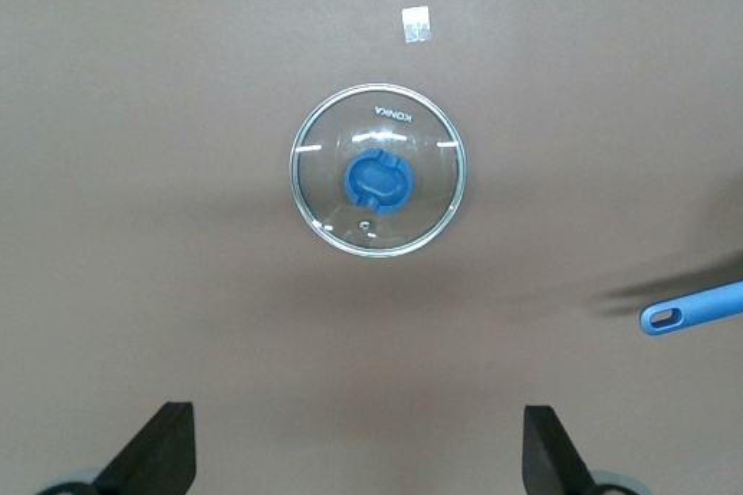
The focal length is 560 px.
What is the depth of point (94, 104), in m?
0.532
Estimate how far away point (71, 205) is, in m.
0.552
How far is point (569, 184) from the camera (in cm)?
56.2
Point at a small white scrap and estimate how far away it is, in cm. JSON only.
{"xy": [416, 17], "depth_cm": 52.5}
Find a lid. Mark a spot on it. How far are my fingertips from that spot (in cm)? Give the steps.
Where the fingertips would meet: pixel (361, 415), depth ≈ 16.4 cm
Lid: pixel (378, 159), depth ≈ 50.2 cm
Ahead = object depth - fingertip depth = 50.2 - 16.4 = 33.8 cm
Right of the fingertips ≈ -0.6 cm
Down from the fingertips ≈ -10.3 cm
Distance = √(ahead² + right² + down²) = √(33.8² + (-0.6)² + (-10.3)²) = 35.3 cm
